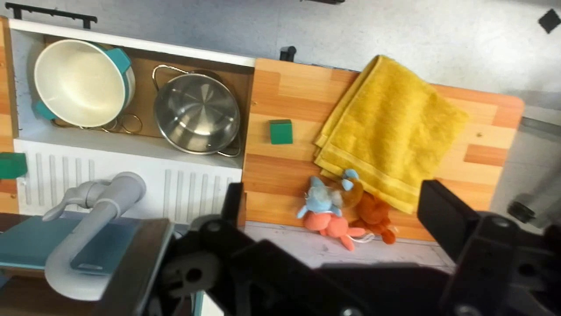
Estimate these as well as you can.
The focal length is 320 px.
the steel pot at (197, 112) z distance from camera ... 0.513 m
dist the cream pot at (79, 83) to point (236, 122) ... 0.262 m
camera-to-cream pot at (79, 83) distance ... 0.515 m
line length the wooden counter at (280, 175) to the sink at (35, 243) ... 0.313 m
